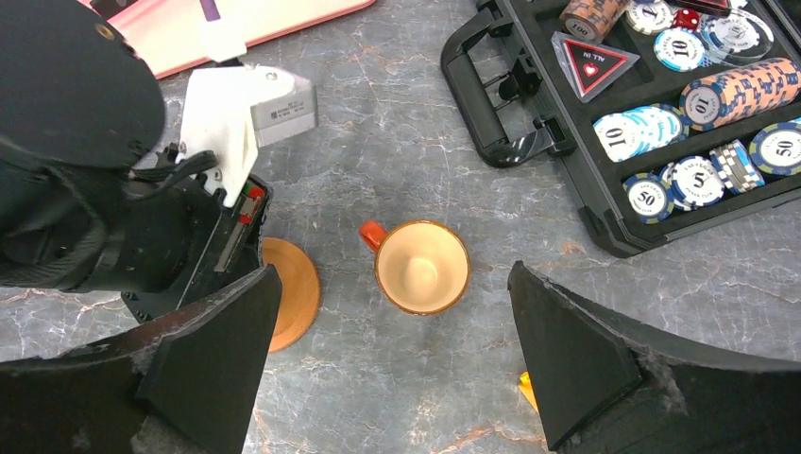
Side to side, the width of the brown cup is about 6cm.
The estimated depth of the brown cup from the camera is 28cm.
